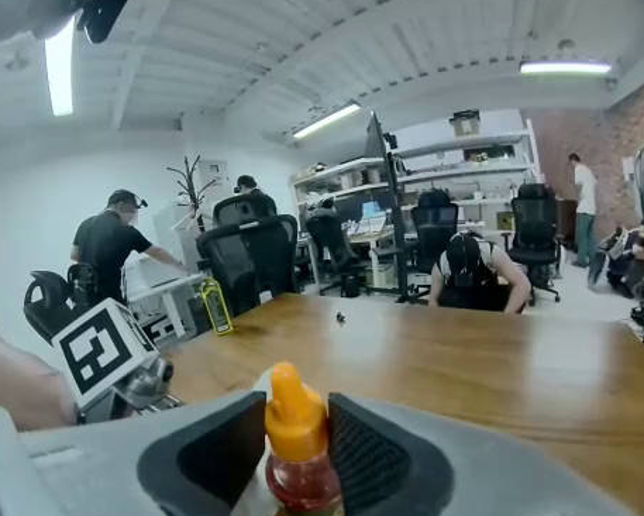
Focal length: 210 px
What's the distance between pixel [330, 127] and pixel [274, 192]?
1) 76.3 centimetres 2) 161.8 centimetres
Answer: 2) 161.8 centimetres
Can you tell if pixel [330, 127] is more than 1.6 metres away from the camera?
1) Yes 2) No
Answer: 1) Yes
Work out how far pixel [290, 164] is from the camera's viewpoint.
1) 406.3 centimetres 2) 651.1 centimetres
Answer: 1) 406.3 centimetres
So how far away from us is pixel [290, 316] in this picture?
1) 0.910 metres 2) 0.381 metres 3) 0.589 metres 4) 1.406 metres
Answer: 3) 0.589 metres
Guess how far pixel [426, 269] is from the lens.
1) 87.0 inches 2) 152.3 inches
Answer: 1) 87.0 inches
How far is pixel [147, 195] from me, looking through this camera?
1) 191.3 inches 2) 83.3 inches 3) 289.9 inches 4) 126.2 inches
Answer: 2) 83.3 inches
